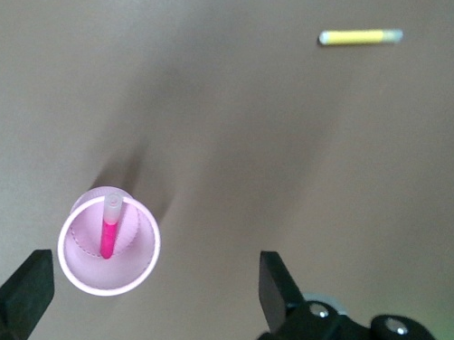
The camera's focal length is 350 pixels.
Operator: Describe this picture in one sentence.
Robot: A pale pinkish-purple cup with a pink marker in it sits on a plain greyish-brown surface, with a yellow marker lying farther off and black gripper parts at the bottom edge.
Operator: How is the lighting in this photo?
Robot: Dim and soft, with blurry shadows.
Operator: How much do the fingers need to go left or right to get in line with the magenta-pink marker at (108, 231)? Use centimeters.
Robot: left 6
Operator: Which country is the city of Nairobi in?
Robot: Nairobi is in Kenya.
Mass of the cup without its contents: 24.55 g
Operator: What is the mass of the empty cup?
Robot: 24.55 g
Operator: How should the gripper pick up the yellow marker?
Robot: Close the jaws gently across its narrow sides near the middle of the barrel.
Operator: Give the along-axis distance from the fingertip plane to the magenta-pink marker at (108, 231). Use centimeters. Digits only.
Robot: 17
